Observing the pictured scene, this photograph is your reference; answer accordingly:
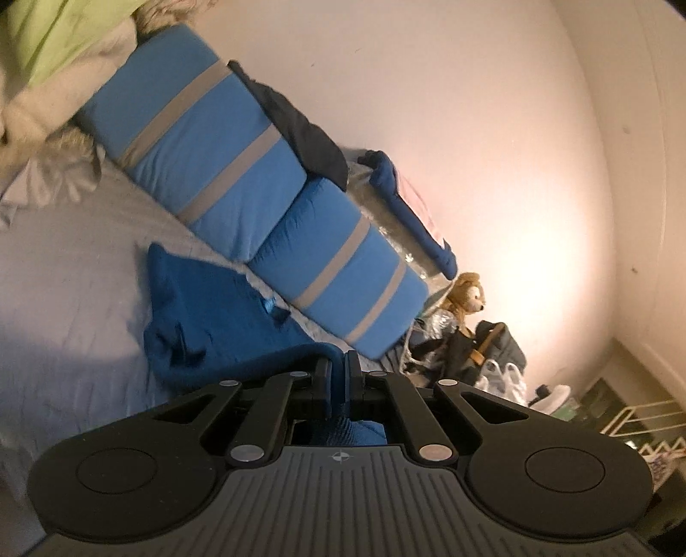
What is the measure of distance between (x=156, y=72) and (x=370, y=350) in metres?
0.979

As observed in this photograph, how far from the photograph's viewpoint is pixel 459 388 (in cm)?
9.0

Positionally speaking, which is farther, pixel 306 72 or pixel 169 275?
pixel 306 72

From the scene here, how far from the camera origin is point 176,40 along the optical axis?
1.485 feet

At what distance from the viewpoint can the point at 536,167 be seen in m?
1.271

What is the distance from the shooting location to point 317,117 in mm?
959

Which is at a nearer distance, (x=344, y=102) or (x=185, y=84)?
(x=185, y=84)

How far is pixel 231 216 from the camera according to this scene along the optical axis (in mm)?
683

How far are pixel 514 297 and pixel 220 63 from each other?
1806mm

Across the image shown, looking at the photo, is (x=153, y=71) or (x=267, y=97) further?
(x=267, y=97)

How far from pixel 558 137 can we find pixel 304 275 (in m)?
1.464

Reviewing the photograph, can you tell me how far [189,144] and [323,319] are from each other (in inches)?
23.01

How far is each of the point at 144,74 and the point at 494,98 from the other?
1249 mm

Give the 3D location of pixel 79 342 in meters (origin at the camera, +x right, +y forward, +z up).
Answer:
(-0.277, 0.246, -0.059)

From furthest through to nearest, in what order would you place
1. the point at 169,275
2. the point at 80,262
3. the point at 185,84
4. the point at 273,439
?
the point at 185,84, the point at 169,275, the point at 80,262, the point at 273,439

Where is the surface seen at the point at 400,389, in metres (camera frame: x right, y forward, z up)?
(0.018, 0.091, -0.031)

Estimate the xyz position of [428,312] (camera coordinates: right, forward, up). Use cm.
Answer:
(33.2, 118.2, -10.3)

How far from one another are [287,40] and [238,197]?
60.2 centimetres

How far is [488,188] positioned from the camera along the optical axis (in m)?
1.261

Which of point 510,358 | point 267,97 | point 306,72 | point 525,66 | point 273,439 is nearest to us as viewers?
point 273,439

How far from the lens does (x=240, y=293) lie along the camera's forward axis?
2.030 ft

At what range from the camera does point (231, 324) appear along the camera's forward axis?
508mm

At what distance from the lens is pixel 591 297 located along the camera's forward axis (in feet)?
6.773
